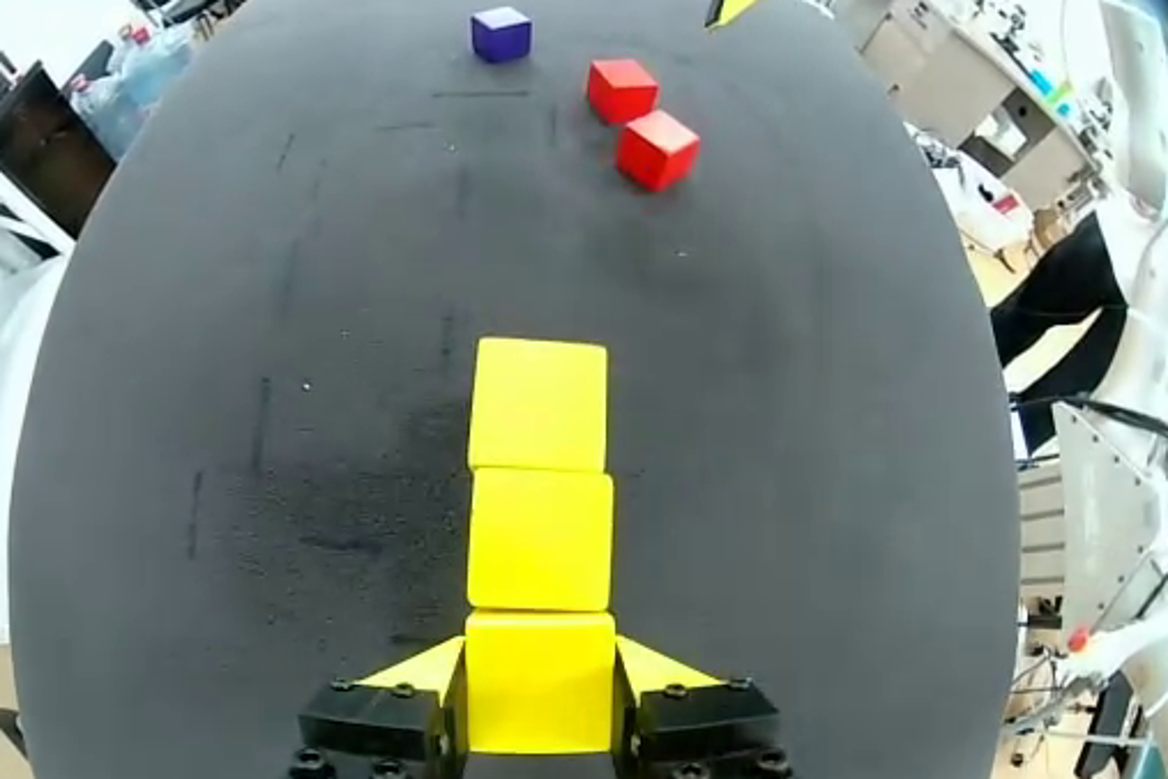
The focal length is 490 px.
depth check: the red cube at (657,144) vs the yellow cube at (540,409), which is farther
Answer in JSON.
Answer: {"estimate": "red cube"}
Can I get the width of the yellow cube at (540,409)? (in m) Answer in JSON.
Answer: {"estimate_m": 0.028}
